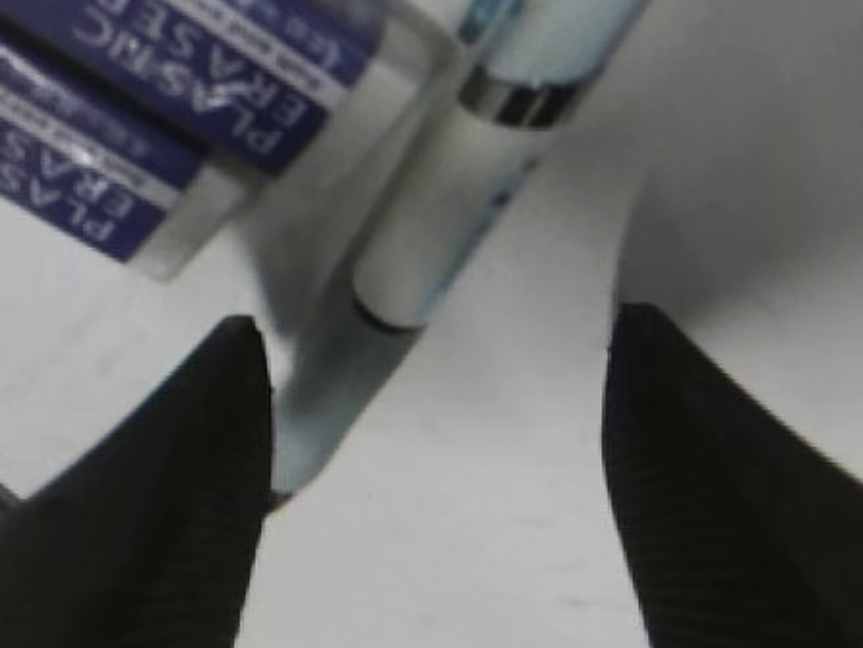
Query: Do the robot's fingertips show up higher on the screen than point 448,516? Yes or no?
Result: Yes
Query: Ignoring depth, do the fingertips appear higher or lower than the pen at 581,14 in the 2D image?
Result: Lower
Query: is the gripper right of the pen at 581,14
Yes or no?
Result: No
